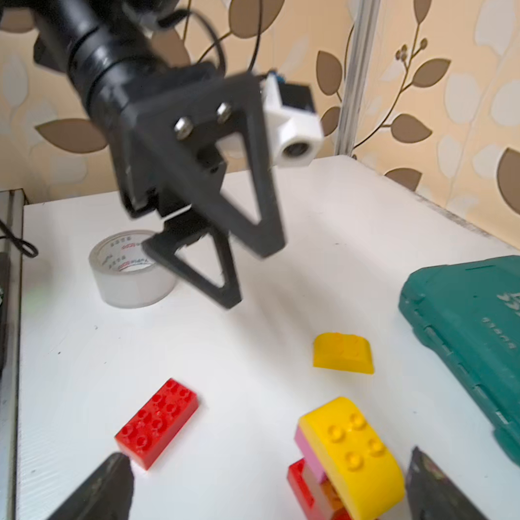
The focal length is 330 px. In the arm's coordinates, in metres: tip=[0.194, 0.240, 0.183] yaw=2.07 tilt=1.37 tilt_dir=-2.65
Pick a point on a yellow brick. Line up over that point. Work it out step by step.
Yellow brick: pixel (357, 461)
Spot straight below the gripper: below the image
Gap right in the image ≈ 0.053 m
Gap up in the image ≈ 0.046 m
Image right, in the arm's axes = (cos(yaw), sin(yaw)) = (cos(2.07), sin(2.07)) = (-0.479, 0.878)
Image up, in the arm's axes = (-sin(yaw), cos(yaw)) = (-0.878, -0.479)
Move = gap right · image right + gap up · image up = 0.053 · (-0.479, 0.878) + 0.046 · (-0.878, -0.479) = (-0.066, 0.025) m
Goal = tip + move = (0.194, 0.240) + (-0.066, 0.025) = (0.128, 0.265) m
Distance to move = √((-0.066)² + 0.025²) = 0.071 m
Lined up already (within 0.02 m)? 0.071 ≥ 0.02, so no
